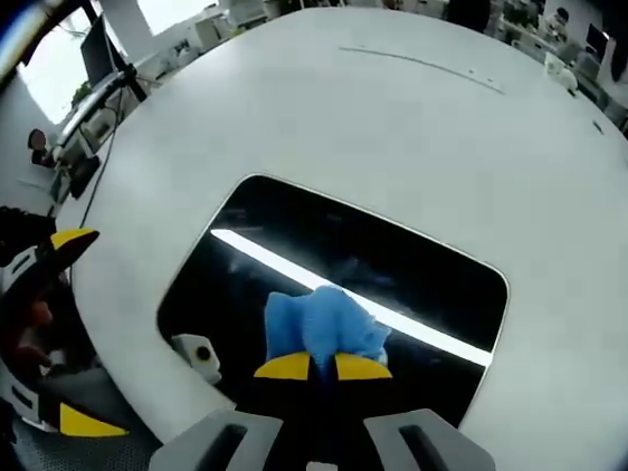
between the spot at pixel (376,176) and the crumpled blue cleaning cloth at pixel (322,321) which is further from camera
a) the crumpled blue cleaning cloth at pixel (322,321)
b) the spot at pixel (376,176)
b
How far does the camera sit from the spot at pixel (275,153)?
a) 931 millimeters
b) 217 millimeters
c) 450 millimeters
b
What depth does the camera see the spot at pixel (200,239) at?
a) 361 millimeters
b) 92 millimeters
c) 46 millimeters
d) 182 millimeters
d
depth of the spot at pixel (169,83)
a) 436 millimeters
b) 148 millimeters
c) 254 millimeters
a
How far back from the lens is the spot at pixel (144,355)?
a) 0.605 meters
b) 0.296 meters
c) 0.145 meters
c
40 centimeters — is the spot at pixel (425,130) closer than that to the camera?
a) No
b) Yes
b
